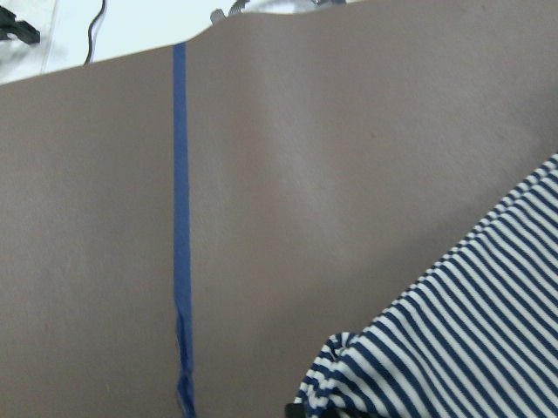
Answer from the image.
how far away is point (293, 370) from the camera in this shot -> Depth: 197 millimetres.
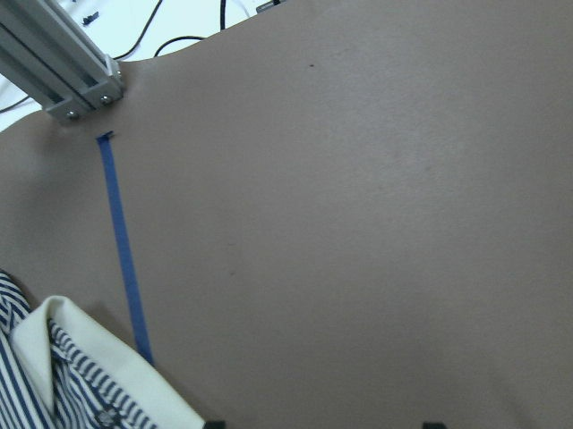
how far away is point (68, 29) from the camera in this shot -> Depth: 307 millimetres.
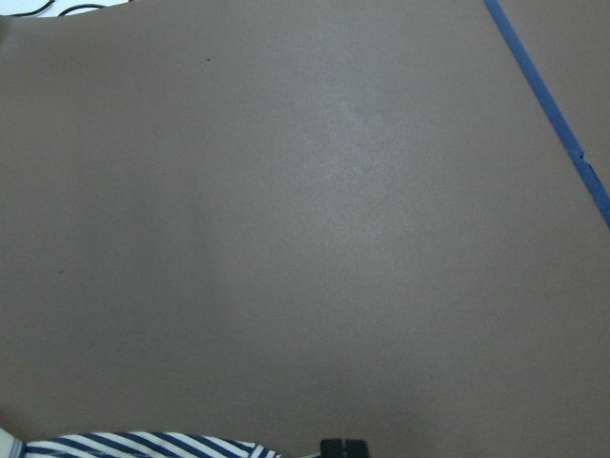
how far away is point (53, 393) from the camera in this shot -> Depth: 240 millimetres.
